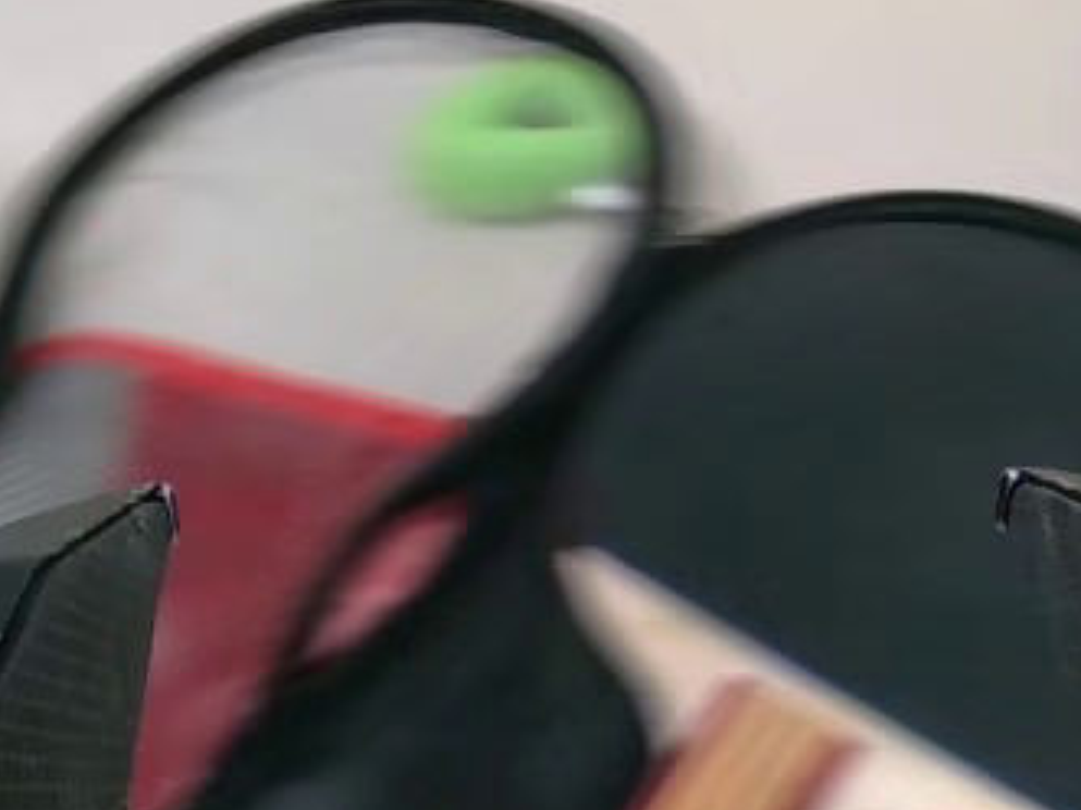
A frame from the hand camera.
Input: The green pompom at (527, 132): how wide?
A. 6 centimeters
B. 3 centimeters
Output: A
Input: What's the camera depth reading for the green pompom at (527, 132)?
A. 70 centimeters
B. 34 centimeters
C. 144 centimeters
Output: B
